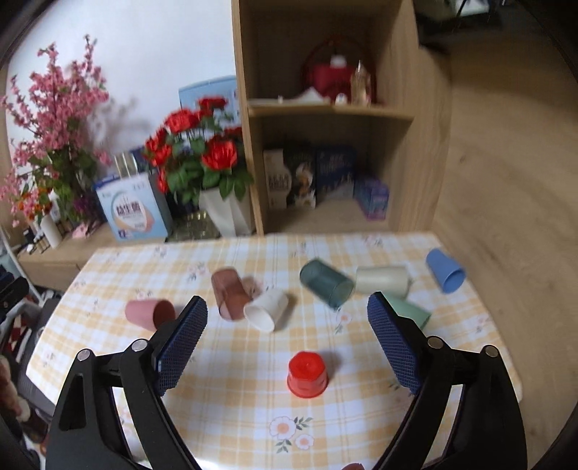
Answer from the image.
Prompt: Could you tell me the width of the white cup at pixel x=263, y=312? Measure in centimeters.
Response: Around 5.5 cm

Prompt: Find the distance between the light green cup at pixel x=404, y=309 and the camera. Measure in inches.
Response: Around 13.0 in

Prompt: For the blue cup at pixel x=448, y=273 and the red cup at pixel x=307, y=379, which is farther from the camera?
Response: The blue cup

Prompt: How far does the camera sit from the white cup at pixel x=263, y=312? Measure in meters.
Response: Around 0.391 m

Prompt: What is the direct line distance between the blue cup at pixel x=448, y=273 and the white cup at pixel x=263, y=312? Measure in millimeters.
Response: Around 394 mm

